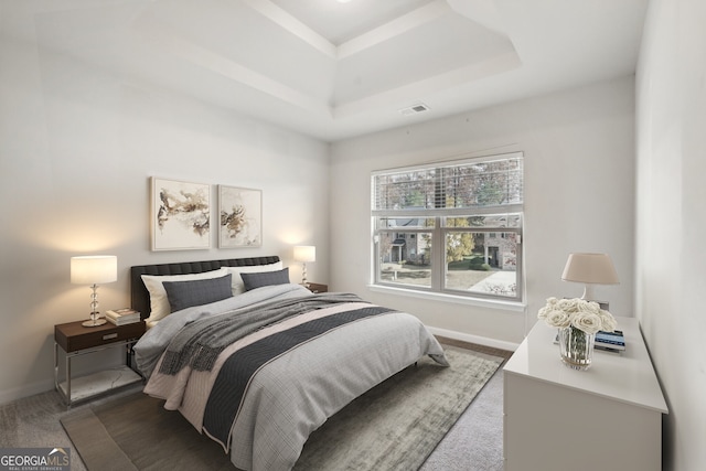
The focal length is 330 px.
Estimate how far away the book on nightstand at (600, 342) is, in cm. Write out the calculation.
Endpoints: (553, 341), (625, 341)
True size ~ 36.9 cm
Size in the image = 625 - 553 = 72 px
Distance = focal length * true size / size in the image = 330 * 36.9 / 72 = 169.1 cm
